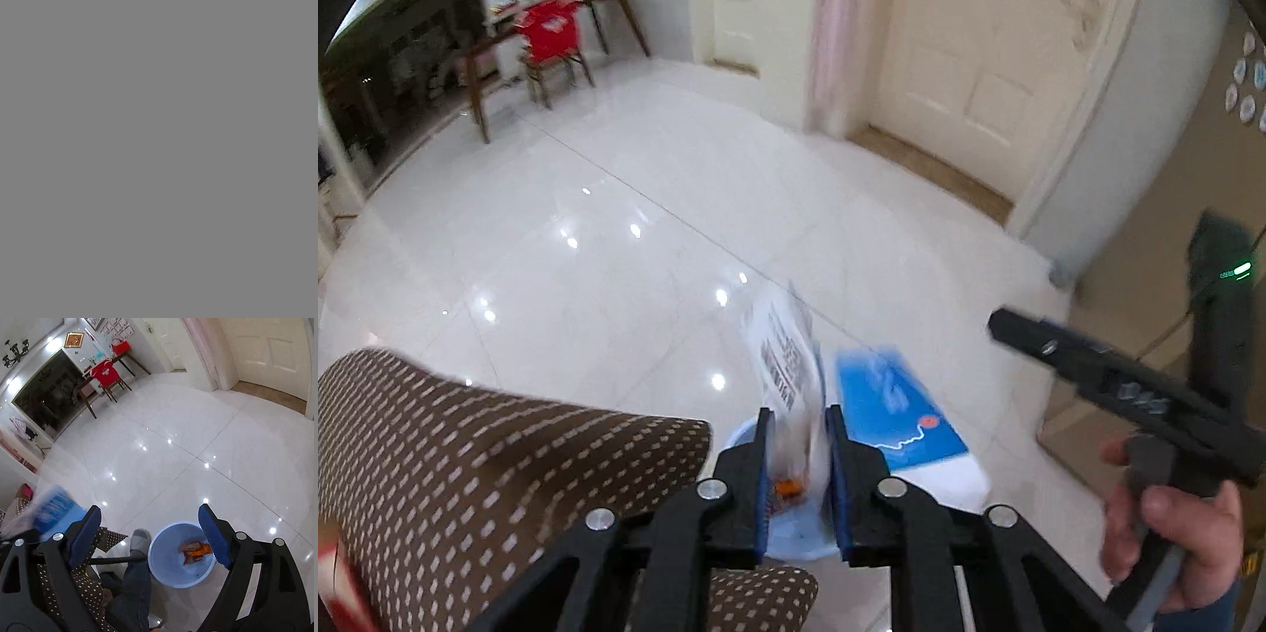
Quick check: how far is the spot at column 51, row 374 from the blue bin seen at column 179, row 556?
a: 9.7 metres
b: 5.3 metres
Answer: b
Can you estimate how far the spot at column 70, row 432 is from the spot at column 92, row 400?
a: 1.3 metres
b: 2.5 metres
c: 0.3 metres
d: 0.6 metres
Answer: a
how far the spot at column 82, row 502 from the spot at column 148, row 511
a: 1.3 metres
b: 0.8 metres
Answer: b
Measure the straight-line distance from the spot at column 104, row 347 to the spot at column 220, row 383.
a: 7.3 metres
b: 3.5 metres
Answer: b
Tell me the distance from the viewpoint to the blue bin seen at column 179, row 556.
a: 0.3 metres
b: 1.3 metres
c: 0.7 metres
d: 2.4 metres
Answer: c
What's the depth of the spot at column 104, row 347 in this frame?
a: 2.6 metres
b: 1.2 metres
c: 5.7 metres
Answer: a
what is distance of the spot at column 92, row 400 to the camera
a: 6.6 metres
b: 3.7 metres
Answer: b
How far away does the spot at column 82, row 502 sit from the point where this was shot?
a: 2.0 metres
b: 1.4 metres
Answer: b
